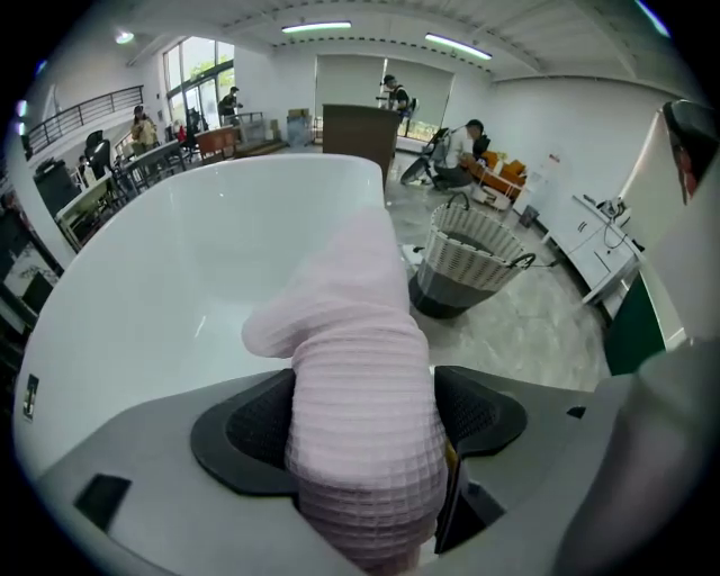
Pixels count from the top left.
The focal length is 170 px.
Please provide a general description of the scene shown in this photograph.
The photograph shows a bright indoor workspace with white walls, ceiling lights and several people in the background. In the foreground, a gripper holds a pale pink, waffle-textured cloth beside a large, glossy white tub. A woven container stands on the floor nearby.
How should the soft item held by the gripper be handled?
Grip it firmly and keep it from snagging.
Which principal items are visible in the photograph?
A pink cloth, white tub, woven basket, desks and white cabinet.
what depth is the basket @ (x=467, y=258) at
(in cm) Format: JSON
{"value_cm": 46.1}
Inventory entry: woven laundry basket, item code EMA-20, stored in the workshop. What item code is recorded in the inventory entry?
The recorded item code is EMA-20.
